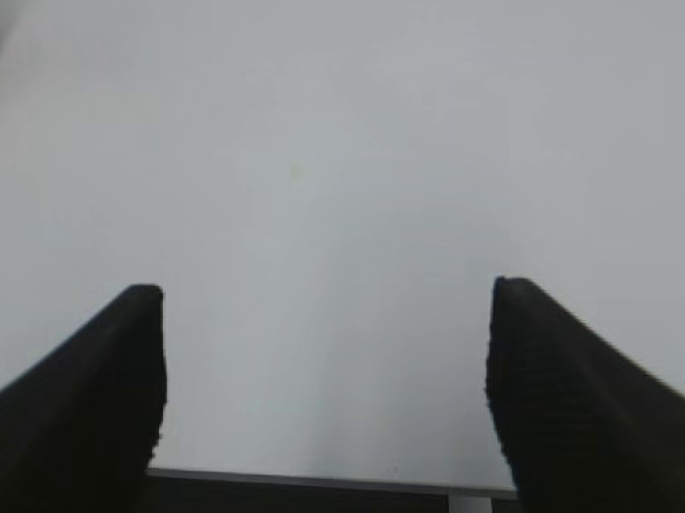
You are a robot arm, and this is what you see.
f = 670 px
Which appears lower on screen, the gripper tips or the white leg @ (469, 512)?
the white leg @ (469, 512)
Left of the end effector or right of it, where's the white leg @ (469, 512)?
right
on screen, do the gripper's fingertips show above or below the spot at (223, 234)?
below
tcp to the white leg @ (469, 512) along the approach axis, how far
about 14.2 centimeters
